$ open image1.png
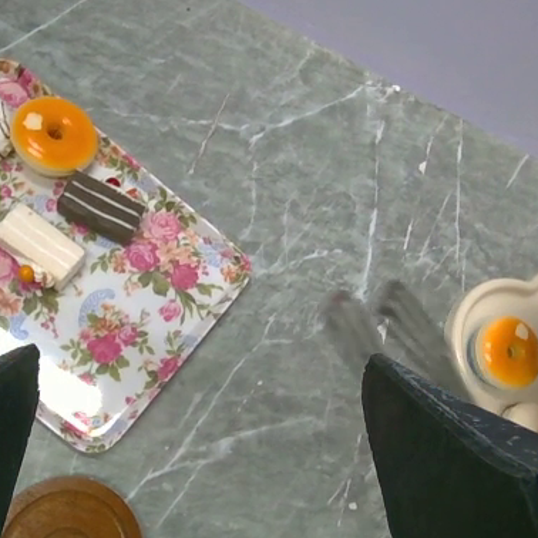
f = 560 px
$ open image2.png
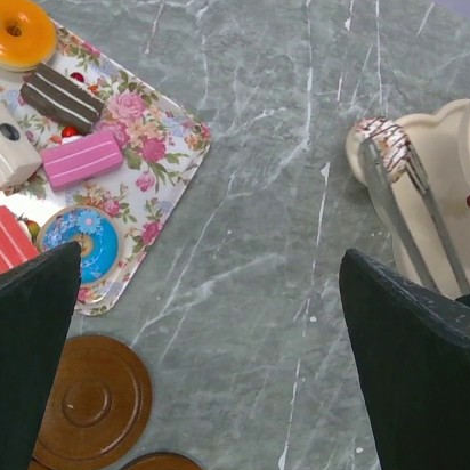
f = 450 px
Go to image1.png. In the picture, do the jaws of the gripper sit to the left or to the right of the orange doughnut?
right

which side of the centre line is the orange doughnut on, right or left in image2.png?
left

